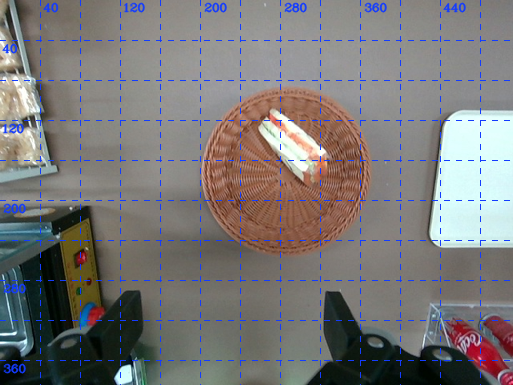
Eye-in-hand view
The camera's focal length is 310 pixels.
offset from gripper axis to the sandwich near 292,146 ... 3 inches right, then 3 inches up.
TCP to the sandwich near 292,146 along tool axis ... 14 inches.
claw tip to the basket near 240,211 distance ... 17 inches.
